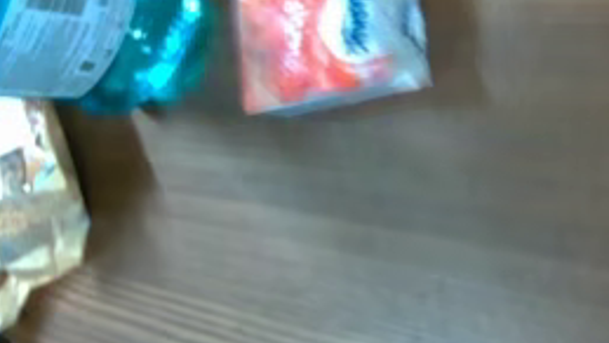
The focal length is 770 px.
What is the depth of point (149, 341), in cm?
36.8
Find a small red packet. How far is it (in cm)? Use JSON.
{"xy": [332, 22], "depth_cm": 27.3}
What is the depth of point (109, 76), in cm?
33.8
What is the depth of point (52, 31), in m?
0.301
